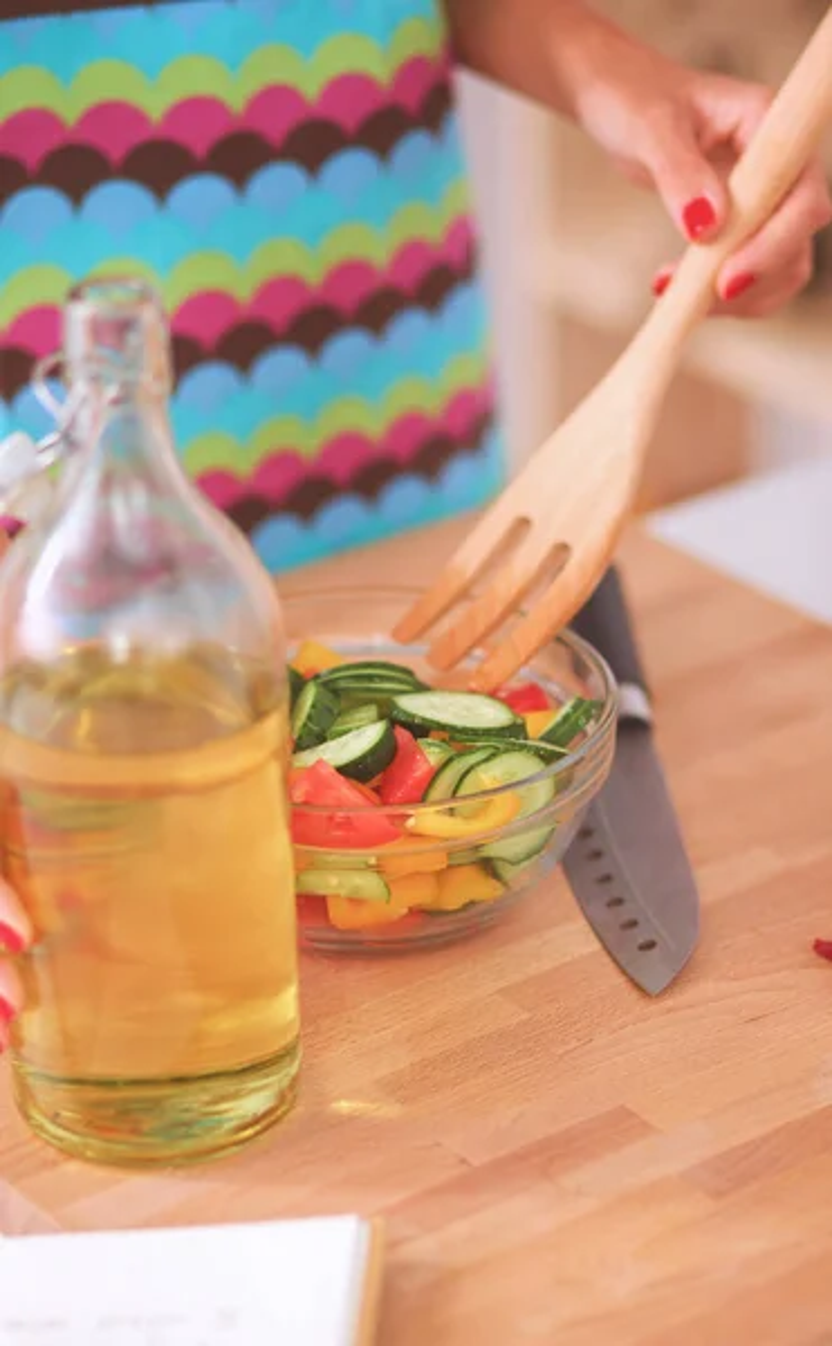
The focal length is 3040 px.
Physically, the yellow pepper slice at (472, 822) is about 5 cm in length.
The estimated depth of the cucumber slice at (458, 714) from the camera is 147 cm.
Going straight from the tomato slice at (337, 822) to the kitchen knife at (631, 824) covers 21 cm.
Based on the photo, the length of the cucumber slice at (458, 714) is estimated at 6 cm.
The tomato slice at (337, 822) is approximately 3 cm in width.
